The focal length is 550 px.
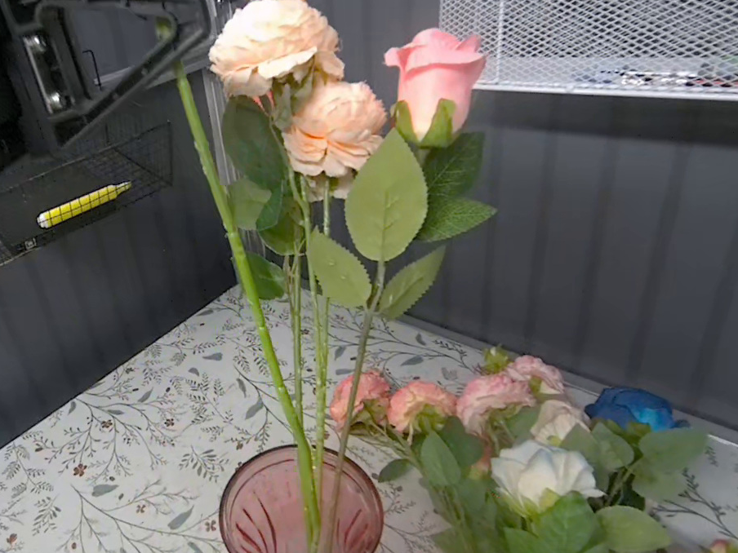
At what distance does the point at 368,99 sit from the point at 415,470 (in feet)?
1.392

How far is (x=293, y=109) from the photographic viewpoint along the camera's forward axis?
32.6 centimetres

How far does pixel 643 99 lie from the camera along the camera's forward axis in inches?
24.55

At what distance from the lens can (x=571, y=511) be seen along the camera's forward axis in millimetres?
500

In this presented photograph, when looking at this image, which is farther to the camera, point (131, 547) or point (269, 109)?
point (131, 547)

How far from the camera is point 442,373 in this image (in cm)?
77.0

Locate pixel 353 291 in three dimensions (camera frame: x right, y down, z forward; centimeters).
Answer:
(-1.3, 0.9, 34.7)

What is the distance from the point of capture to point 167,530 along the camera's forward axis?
1.830 feet

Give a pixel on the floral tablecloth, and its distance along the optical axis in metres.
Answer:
(111, 477), 0.609 metres

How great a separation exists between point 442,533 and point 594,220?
14.13 inches

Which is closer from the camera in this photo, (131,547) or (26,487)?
(131,547)

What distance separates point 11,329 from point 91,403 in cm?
15.3

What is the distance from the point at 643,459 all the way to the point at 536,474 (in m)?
0.109

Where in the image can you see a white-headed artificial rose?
(216, 182)

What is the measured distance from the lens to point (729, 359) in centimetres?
69.8

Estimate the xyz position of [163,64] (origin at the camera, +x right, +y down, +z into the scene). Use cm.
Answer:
(-8.3, -8.2, 21.1)

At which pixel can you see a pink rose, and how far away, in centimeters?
(436, 72), 32.1 centimeters

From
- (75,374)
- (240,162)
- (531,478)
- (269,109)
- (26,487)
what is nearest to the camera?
(269,109)

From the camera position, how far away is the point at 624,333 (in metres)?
0.744

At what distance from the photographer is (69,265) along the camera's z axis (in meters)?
0.731
